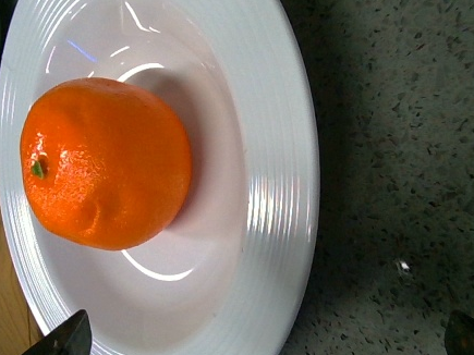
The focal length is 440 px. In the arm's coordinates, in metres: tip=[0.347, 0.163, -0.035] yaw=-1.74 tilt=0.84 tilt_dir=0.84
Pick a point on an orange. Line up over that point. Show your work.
Orange: at (106, 155)
Spot straight below the gripper: (381, 276)
Offset right in the image ≈ -0.078 m
Offset up in the image ≈ 0.040 m
Image right, in the arm's axes = (cos(yaw), sin(yaw)) = (cos(-1.74), sin(-1.74)) = (-0.168, -0.986)
Image up, in the arm's axes = (-sin(yaw), cos(yaw)) = (0.986, -0.168)
Move = offset right · image right + offset up · image up = -0.078 · (-0.168, -0.986) + 0.040 · (0.986, -0.168) = (0.053, 0.070) m
New position = tip + move = (0.347, 0.163) + (0.053, 0.070) = (0.400, 0.233) m
Distance to move = √(0.053² + 0.070²) = 0.088 m
Lined up to begin with (within 0.02 m)? 0.088 ≥ 0.02, so no
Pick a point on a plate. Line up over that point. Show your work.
Plate: at (193, 309)
Spot straight below the gripper: (381, 276)
Offset right in the image ≈ -0.073 m
Offset up in the image ≈ -0.024 m
Image right, in the arm's axes = (cos(yaw), sin(yaw)) = (cos(-1.74), sin(-1.74)) = (-0.168, -0.986)
Image up, in the arm's axes = (-sin(yaw), cos(yaw)) = (0.986, -0.168)
Move = offset right · image right + offset up · image up = -0.073 · (-0.168, -0.986) + (-0.024) · (0.986, -0.168) = (-0.011, 0.076) m
New position = tip + move = (0.347, 0.163) + (-0.011, 0.076) = (0.336, 0.239) m
Distance to move = √((-0.011)² + 0.076²) = 0.077 m
Lined up to begin with (within 0.02 m)? 0.077 ≥ 0.02, so no
